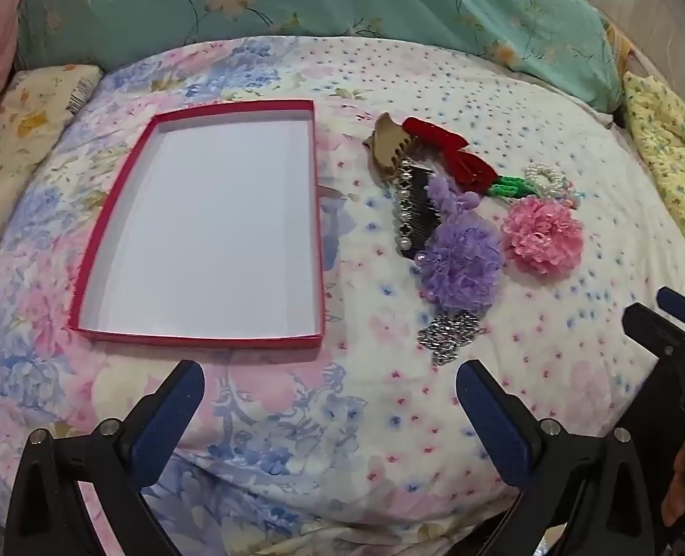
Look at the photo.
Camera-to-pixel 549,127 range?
Pixel 549,127 sits about 40.3 cm away.
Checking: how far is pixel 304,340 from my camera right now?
Around 19.1 cm.
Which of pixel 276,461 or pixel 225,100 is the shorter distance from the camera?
Pixel 276,461 is closer to the camera.
